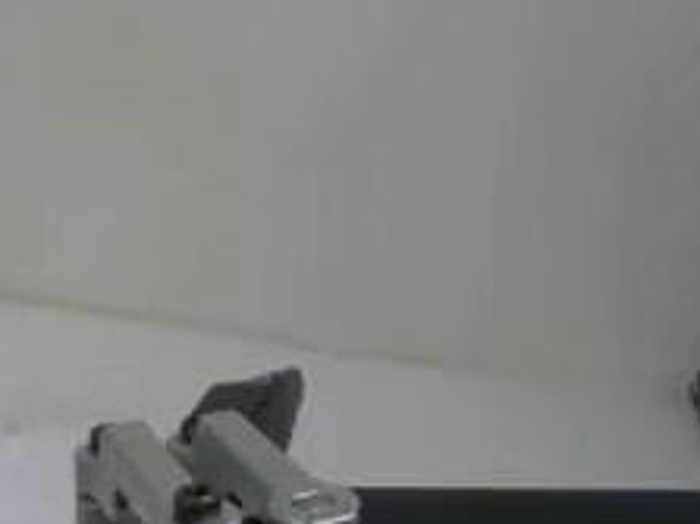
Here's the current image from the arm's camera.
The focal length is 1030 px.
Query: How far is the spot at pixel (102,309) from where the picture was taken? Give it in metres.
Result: 0.692
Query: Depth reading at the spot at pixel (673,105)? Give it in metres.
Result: 0.593
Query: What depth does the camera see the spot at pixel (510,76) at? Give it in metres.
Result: 0.602
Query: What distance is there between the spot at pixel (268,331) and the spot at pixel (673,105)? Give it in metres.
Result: 0.293
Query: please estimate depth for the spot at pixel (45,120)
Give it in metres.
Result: 0.657
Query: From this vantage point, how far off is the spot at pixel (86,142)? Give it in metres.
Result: 0.657
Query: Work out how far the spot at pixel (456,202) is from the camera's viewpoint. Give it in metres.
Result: 0.633
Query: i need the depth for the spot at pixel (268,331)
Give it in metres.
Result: 0.680
